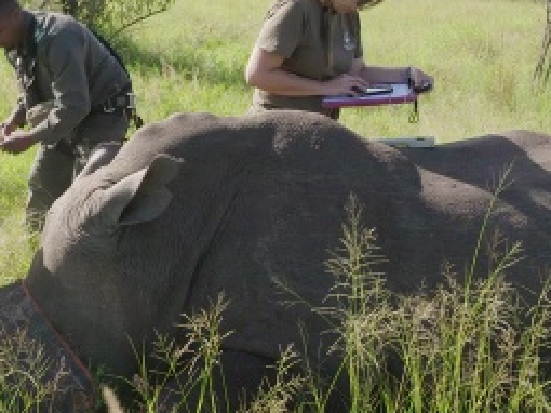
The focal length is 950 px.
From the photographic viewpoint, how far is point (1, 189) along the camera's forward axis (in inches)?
232

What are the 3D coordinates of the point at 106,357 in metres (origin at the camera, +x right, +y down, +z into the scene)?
(-0.55, 0.49, 3.03)

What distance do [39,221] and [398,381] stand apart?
2.60 m

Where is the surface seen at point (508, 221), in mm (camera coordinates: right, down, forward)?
(804, 58, 3449)

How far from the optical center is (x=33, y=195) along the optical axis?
5227 mm

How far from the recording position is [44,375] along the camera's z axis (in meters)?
2.89

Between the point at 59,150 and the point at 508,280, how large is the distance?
274cm

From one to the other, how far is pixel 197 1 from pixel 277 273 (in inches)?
767

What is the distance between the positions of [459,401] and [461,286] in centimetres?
52

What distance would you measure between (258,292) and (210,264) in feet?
0.63

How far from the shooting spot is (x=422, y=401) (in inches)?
121

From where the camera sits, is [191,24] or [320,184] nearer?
[320,184]

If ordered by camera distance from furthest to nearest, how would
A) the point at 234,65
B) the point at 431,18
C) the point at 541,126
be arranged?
the point at 431,18
the point at 234,65
the point at 541,126

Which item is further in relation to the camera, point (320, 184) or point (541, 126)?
point (541, 126)

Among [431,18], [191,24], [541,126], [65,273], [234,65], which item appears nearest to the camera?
[65,273]

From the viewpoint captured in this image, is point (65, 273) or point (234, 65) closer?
point (65, 273)

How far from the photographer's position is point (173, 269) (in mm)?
3133

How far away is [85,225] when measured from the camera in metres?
2.92

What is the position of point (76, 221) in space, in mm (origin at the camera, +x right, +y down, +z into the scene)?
(-633, 47, 2967)

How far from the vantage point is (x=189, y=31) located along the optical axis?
14.6 meters

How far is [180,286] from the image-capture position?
3132 millimetres

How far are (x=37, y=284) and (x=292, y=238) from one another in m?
0.87

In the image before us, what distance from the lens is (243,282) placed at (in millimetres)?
3150
